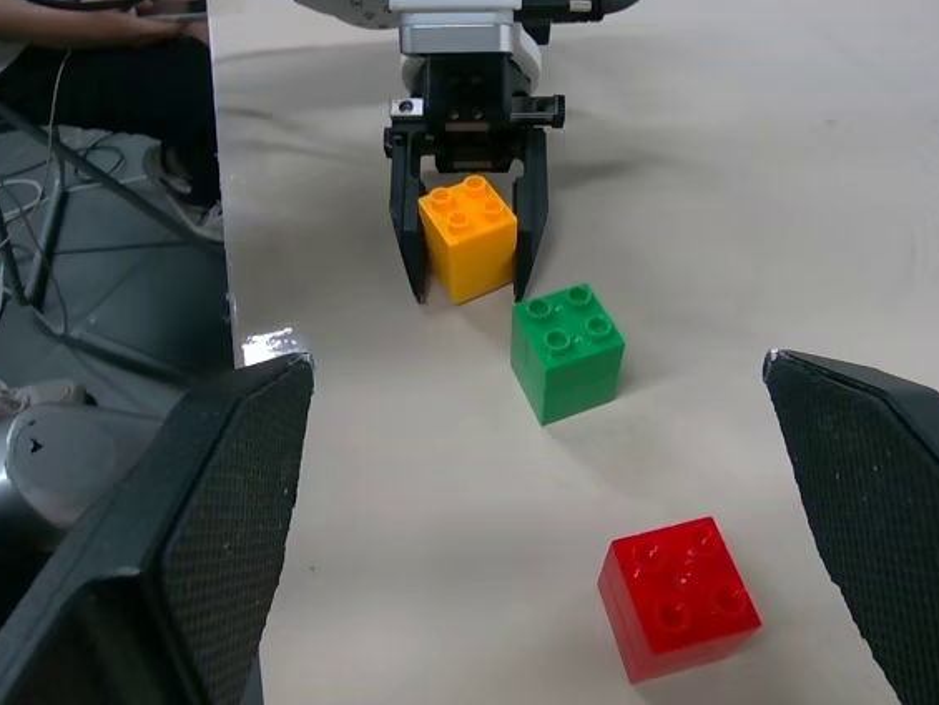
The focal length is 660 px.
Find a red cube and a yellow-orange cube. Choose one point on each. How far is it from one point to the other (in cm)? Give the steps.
Red cube: pixel (678, 606), depth ≈ 17.0 cm
Yellow-orange cube: pixel (472, 230), depth ≈ 26.5 cm
Offset across the image ≈ 12.2 cm
Depth offset = 26.5 - 17.0 = 9.5 cm
Total distance = sqrt(offset across the image^2 + depth offset^2) = sqrt(12.2^2 + 9.5^2) = 15.5 cm
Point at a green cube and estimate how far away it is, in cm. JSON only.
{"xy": [569, 346], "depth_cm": 22.5}
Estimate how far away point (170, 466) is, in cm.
6.4
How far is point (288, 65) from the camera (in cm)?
42.0
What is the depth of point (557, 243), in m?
0.31
